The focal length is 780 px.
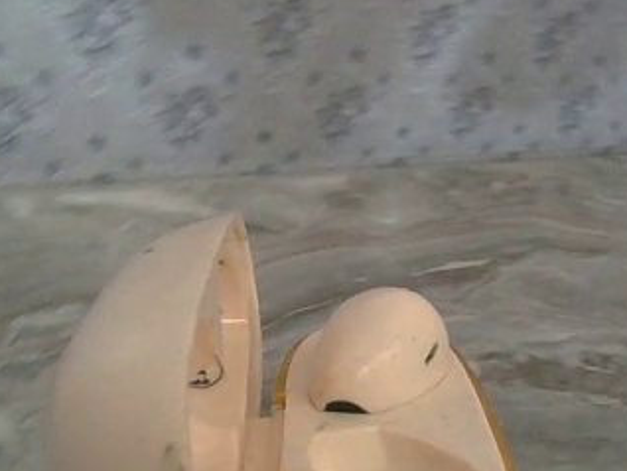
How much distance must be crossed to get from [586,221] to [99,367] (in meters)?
0.574

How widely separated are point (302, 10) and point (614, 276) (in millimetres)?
283

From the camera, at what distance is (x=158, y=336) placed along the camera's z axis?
0.210 ft

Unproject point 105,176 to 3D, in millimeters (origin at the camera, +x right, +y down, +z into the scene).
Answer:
(-133, -37, 511)

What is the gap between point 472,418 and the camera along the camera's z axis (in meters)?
0.073

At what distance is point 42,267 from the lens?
43.2 cm

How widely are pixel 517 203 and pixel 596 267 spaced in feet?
0.256

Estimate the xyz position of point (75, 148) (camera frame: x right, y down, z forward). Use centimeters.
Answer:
(-14.7, -5.3, 49.5)

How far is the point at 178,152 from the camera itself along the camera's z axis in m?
0.523

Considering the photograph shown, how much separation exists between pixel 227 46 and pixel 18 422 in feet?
0.844

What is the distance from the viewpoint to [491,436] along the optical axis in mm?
70

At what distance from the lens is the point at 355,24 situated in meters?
0.518

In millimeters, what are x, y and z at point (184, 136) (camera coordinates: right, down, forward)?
(-83, -64, 518)

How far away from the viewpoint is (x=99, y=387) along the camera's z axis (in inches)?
2.43

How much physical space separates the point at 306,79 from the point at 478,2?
0.441 ft

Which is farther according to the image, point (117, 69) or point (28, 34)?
point (117, 69)

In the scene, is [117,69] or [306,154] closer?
[117,69]

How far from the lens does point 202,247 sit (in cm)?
7.5

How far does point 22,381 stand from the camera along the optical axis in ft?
1.217

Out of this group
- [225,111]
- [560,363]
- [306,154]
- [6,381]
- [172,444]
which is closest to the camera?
[172,444]

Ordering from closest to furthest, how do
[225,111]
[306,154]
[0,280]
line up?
[0,280]
[225,111]
[306,154]

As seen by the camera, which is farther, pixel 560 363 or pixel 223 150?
pixel 223 150
